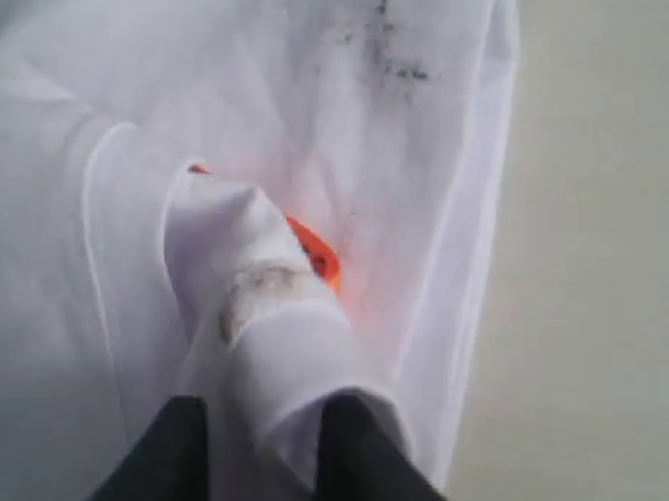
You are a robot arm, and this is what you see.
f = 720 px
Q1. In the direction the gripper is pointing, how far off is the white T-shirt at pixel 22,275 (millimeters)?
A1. about 38 mm

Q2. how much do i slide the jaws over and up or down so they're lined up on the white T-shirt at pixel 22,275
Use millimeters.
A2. left: 49 mm / up: 15 mm

